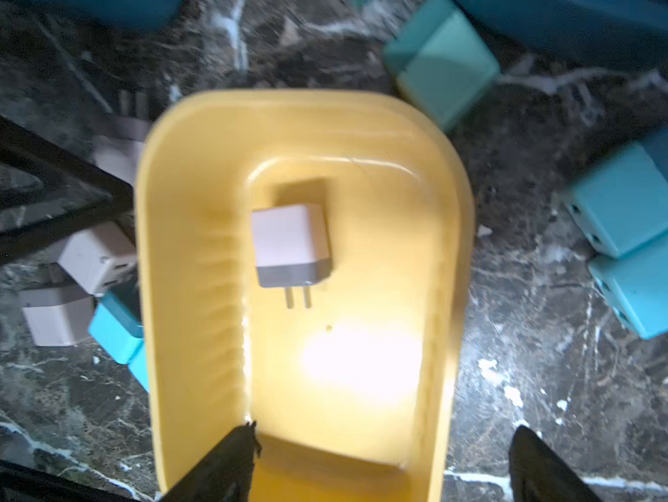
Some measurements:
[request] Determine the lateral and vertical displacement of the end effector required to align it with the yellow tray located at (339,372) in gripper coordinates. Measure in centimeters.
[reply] left: 2.9, down: 7.4
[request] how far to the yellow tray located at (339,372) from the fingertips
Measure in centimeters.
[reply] 12.7
